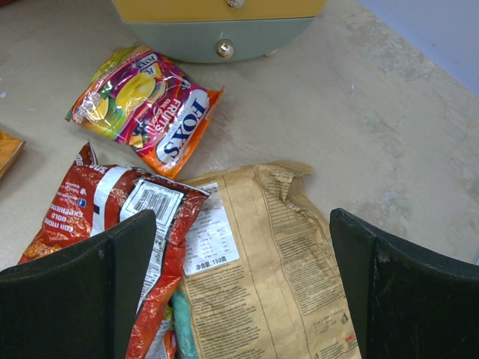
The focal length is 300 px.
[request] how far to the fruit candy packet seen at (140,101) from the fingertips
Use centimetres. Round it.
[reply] 25 centimetres
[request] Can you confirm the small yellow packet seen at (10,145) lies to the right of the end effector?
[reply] no
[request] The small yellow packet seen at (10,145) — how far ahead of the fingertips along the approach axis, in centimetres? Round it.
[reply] 15 centimetres
